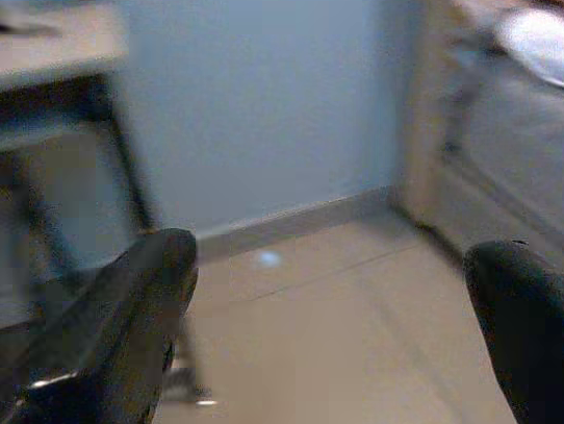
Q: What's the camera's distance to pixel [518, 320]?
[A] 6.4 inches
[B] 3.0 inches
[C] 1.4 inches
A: B
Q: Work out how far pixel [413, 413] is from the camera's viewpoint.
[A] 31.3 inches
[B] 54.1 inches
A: A
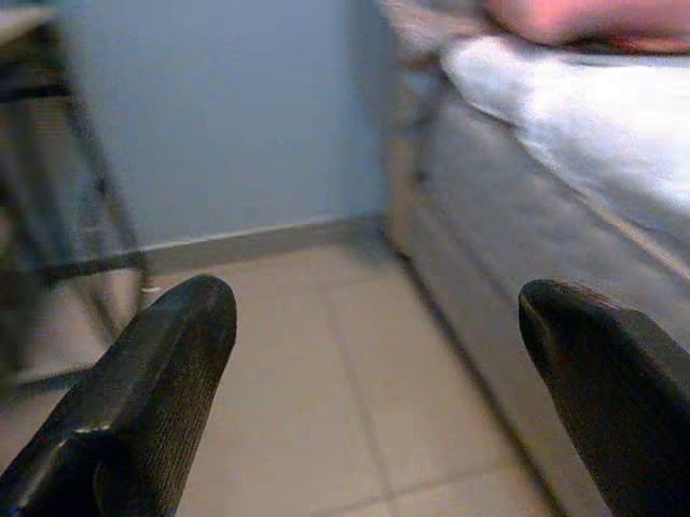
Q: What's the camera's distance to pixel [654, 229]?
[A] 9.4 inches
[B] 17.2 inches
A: B
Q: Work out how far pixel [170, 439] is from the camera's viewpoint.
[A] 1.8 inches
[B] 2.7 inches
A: B
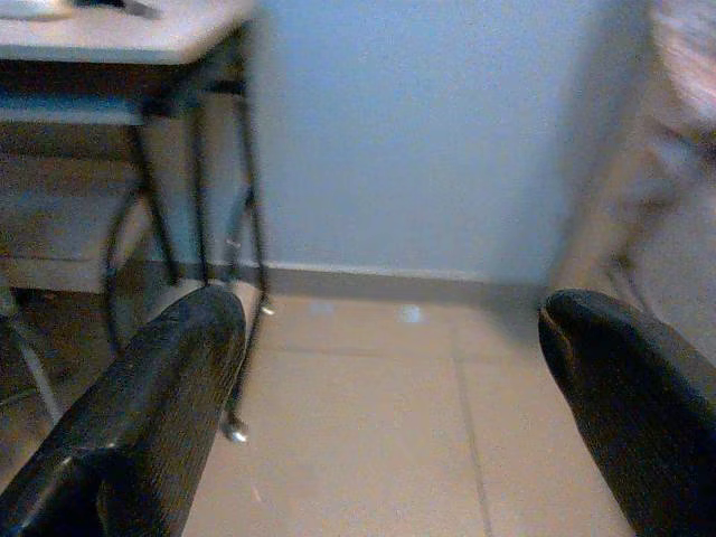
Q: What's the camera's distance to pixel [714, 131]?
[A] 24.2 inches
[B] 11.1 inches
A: A
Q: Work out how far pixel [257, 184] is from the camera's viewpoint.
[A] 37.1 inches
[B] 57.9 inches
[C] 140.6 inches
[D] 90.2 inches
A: A
